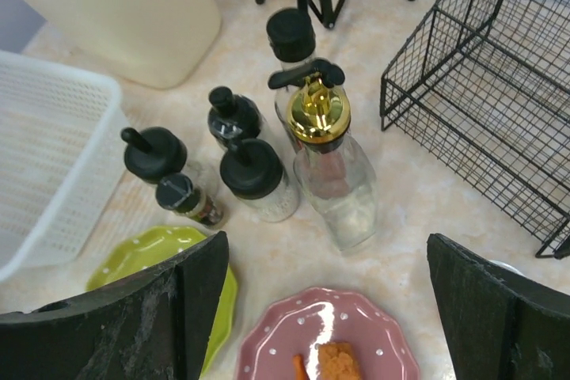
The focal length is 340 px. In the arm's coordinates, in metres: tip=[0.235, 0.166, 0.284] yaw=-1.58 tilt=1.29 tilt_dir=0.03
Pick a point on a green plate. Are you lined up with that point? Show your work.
Green plate: at (164, 241)
Going straight down, the gripper lands at: (356, 304)
Error right in the picture ≈ -0.245 m
Error up in the picture ≈ 0.080 m
Picture right, in the arm's axes = (cos(yaw), sin(yaw)) = (cos(-1.58), sin(-1.58)) = (-0.009, -1.000)
Picture up, in the arm's axes = (-sin(yaw), cos(yaw)) = (1.000, -0.009)
Move = error right × picture right + error up × picture up = -0.245 × (-0.009, -1.000) + 0.080 × (1.000, -0.009) = (0.082, 0.244) m
New position = tip + move = (0.235, 0.166) + (0.082, 0.244) = (0.317, 0.410) m
Length of the move = √(0.082² + 0.244²) = 0.257 m
Lined up (within 0.02 m)? 0.257 ≥ 0.02, so no
